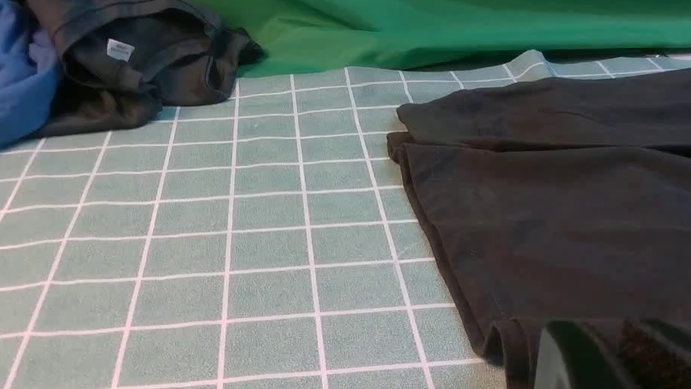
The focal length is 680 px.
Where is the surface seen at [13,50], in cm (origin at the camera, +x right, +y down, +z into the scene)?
(-23.7, -10.3, 49.0)

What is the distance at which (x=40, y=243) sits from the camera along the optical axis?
0.397 metres

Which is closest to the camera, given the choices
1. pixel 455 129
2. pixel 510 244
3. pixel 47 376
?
pixel 47 376

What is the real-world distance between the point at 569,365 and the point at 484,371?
0.731 ft

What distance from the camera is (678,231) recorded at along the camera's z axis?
1.267ft

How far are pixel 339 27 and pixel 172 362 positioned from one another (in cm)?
38.2

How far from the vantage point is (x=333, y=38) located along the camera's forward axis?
0.608 metres

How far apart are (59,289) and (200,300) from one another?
77mm

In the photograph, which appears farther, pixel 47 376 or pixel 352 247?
pixel 352 247

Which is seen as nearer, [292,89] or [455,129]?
[455,129]

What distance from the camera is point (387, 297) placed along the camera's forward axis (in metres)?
0.356

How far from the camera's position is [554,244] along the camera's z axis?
386mm

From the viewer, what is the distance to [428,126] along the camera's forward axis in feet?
1.618

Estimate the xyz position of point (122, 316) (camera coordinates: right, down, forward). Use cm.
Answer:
(-11.3, 6.2, 34.5)

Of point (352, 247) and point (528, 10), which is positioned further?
point (528, 10)

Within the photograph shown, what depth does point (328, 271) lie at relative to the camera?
37.5 cm

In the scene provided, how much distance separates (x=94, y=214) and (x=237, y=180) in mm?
92

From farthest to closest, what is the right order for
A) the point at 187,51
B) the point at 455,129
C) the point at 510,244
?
the point at 187,51 → the point at 455,129 → the point at 510,244

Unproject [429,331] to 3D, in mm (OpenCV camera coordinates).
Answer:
(41, 67, 335)

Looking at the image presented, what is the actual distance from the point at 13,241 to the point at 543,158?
1.083 ft

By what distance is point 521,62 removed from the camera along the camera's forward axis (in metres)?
0.597

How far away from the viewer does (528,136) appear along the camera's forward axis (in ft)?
1.570

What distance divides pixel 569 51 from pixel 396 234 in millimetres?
321
